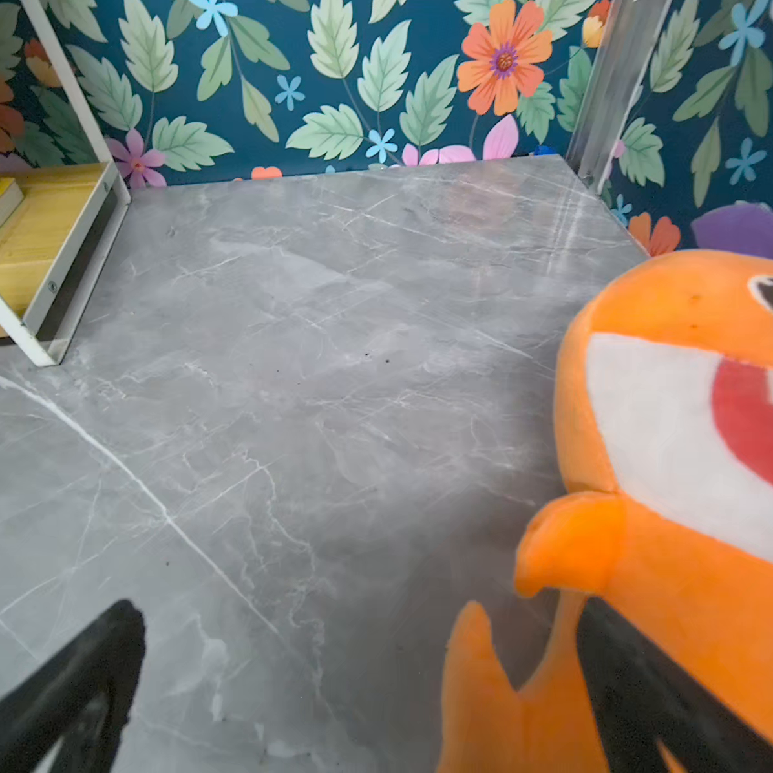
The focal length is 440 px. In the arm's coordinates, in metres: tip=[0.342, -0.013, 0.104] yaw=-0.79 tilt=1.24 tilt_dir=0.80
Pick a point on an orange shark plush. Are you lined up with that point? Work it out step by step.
Orange shark plush: pixel (725, 468)
Going straight down, the gripper lands at: (364, 706)
Offset right in the image ≈ 0.112 m
Offset up in the image ≈ 0.040 m
Image right, in the arm's axes = (cos(yaw), sin(yaw)) = (cos(-0.79), sin(-0.79)) = (0.704, -0.710)
Image up, in the arm's axes = (-sin(yaw), cos(yaw)) = (0.710, 0.704)
Move = offset right · image right + offset up · image up = 0.112 · (0.704, -0.710) + 0.040 · (0.710, 0.704) = (0.107, -0.051) m
New position = tip + move = (0.342, -0.013) + (0.107, -0.051) = (0.449, -0.064) m
Distance to move = √(0.107² + (-0.051)²) = 0.119 m
Lined up (within 0.02 m)? 0.119 ≥ 0.02, so no
